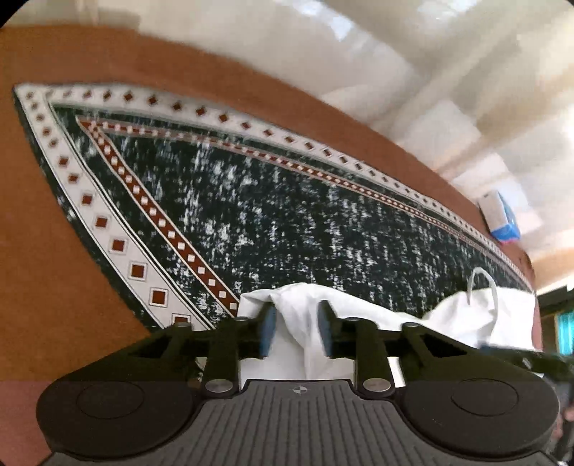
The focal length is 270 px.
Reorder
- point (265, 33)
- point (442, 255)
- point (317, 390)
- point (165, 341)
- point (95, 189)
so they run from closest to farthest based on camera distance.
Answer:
point (317, 390)
point (165, 341)
point (95, 189)
point (265, 33)
point (442, 255)

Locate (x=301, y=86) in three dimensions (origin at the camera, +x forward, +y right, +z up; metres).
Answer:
(0.283, 0.005, 0.188)

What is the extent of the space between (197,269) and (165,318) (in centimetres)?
3.6

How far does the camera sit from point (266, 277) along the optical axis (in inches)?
6.91

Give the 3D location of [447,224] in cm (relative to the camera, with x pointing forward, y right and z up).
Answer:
(34.4, 21.8, 2.7)

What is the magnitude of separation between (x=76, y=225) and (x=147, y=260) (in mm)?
53

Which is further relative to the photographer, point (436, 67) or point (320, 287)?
point (436, 67)

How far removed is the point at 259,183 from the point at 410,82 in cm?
23.6

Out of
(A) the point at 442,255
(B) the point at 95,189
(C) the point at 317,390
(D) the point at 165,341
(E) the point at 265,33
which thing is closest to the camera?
(C) the point at 317,390

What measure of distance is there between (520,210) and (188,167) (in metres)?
0.765

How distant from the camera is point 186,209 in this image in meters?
0.161

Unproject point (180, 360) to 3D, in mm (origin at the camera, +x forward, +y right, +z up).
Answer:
(69, -35, -35)

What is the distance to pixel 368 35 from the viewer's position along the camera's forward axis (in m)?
0.211

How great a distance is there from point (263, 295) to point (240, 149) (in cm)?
11.5

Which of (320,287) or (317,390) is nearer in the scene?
(317,390)

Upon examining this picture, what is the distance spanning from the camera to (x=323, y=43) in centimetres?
22.7

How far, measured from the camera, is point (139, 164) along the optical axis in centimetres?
15.2

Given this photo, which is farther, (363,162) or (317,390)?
(363,162)

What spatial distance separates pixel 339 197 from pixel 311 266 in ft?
0.251

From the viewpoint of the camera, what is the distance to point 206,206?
16.9 cm

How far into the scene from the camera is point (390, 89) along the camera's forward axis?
10.94 inches

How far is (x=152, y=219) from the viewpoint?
14.7 cm

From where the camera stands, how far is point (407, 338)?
80 mm
